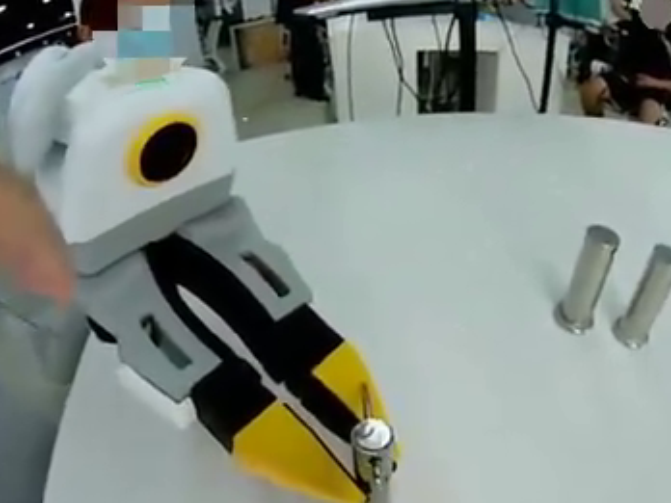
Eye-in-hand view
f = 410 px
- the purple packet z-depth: Not in view
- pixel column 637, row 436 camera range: 15 centimetres
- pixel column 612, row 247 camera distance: 17 centimetres
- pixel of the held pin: column 373, row 467
